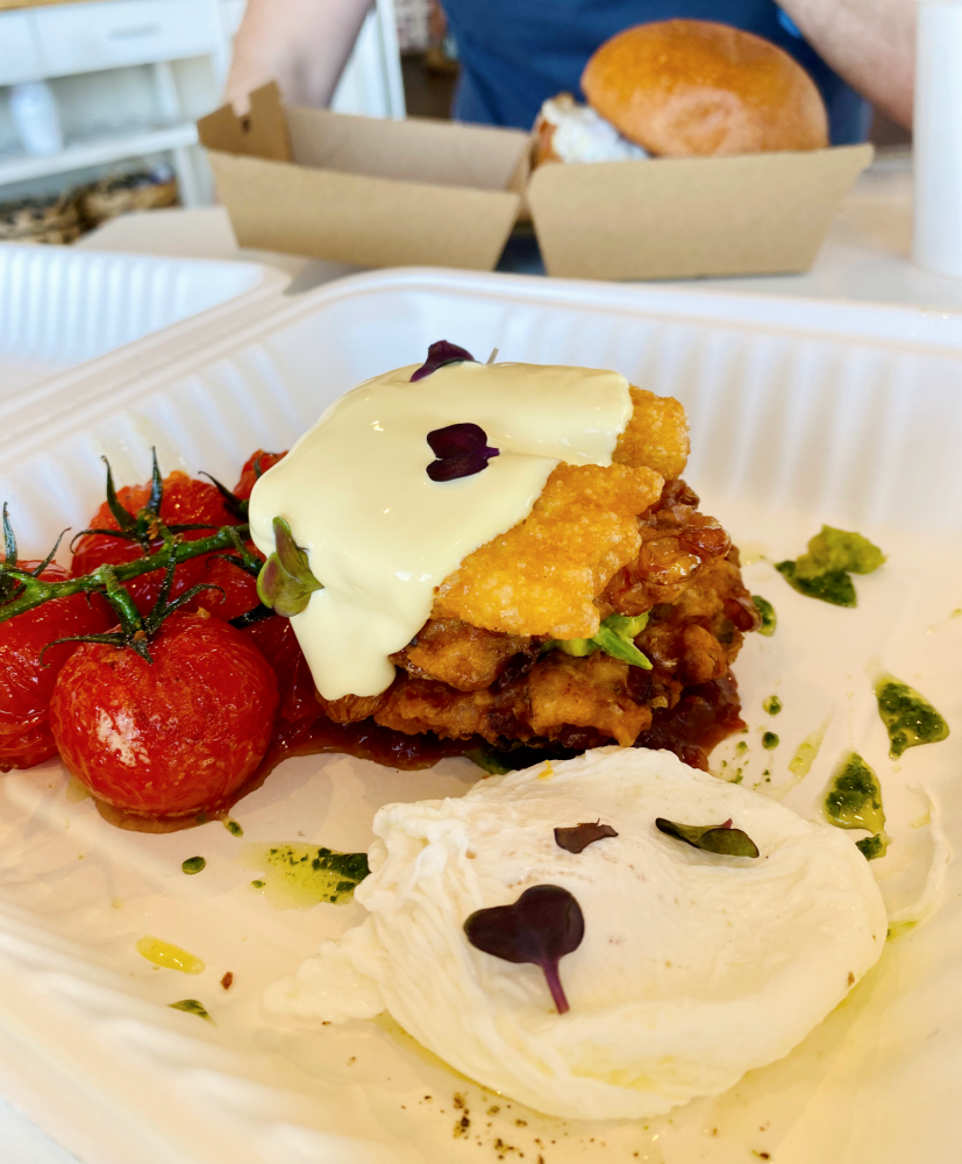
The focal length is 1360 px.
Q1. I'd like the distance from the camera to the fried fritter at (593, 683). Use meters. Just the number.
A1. 0.28

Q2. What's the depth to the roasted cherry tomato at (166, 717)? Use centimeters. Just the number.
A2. 27

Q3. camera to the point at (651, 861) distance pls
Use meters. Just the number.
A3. 0.24

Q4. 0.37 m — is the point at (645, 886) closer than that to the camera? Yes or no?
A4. Yes

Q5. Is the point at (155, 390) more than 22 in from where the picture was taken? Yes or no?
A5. No

